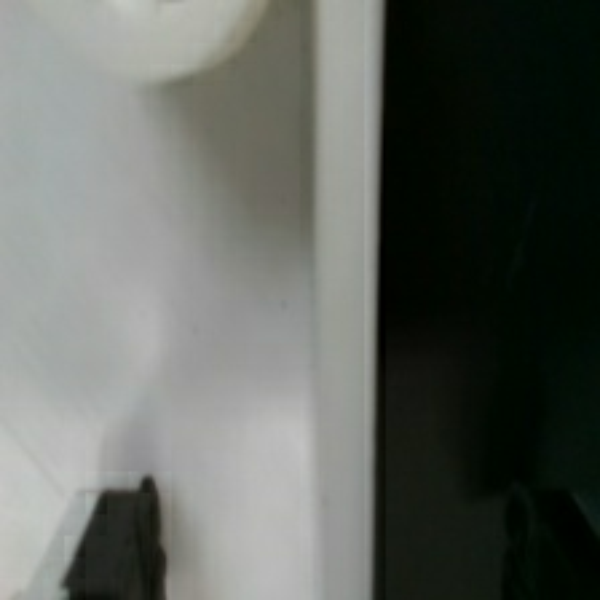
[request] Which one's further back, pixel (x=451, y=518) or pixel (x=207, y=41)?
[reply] pixel (x=451, y=518)
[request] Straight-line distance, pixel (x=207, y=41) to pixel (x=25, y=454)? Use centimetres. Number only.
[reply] 6.0
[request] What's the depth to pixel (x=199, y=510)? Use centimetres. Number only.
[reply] 8.9
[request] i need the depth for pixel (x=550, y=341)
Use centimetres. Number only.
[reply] 8.6
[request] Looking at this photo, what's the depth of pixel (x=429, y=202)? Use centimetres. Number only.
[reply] 8.0
